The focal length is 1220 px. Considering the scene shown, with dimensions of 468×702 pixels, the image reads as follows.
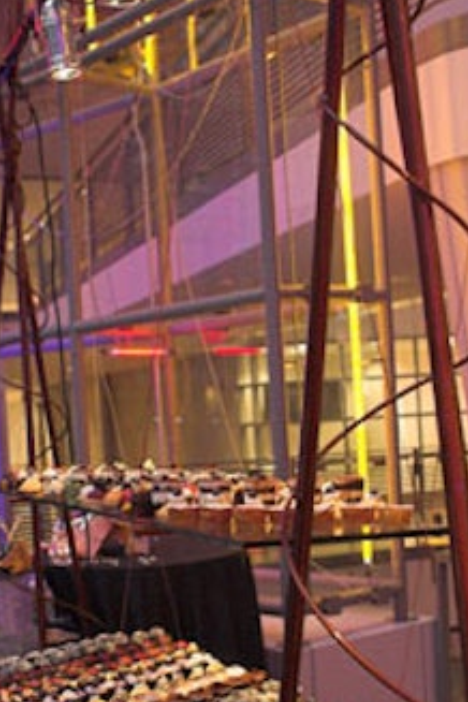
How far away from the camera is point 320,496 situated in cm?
225

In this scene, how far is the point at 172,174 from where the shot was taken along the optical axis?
5665mm

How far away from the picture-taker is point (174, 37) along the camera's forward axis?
5612 mm

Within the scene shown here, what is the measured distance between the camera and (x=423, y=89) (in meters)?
6.20

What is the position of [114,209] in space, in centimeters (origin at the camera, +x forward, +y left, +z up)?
(588, 57, 67)

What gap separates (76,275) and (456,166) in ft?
6.33

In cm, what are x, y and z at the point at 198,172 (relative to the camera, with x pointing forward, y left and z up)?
(551, 16, 79)

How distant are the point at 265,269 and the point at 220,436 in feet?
4.34

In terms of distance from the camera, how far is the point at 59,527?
418 centimetres

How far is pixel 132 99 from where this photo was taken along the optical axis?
586cm

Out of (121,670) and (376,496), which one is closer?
(376,496)

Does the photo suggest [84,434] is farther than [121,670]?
Yes

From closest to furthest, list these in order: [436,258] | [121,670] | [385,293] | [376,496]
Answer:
1. [436,258]
2. [376,496]
3. [121,670]
4. [385,293]

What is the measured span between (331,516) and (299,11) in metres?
3.16

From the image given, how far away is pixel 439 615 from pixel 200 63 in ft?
8.53

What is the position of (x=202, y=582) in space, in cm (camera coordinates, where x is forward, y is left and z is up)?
(396, 10, -76)

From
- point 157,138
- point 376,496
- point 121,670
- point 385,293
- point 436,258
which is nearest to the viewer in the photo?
point 436,258

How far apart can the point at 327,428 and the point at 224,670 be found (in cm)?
553

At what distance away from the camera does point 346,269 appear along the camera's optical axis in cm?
501

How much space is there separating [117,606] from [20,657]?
52 centimetres

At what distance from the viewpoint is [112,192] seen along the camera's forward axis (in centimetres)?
591

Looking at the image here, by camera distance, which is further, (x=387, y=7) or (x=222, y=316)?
(x=222, y=316)

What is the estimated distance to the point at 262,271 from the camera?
14.8 feet
